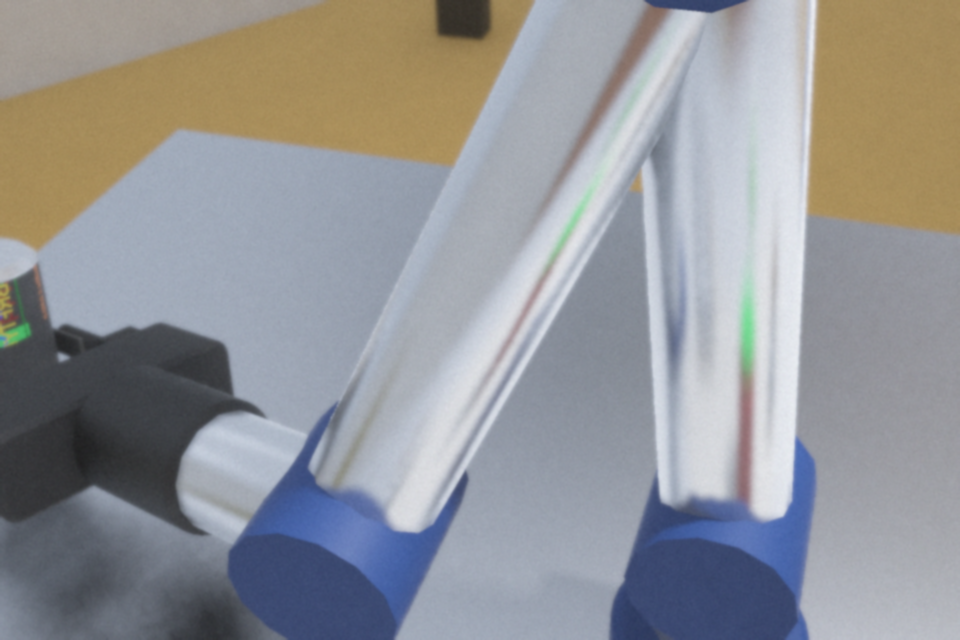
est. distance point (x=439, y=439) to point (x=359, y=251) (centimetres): 43
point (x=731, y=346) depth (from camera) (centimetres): 33
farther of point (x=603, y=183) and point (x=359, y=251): point (x=359, y=251)
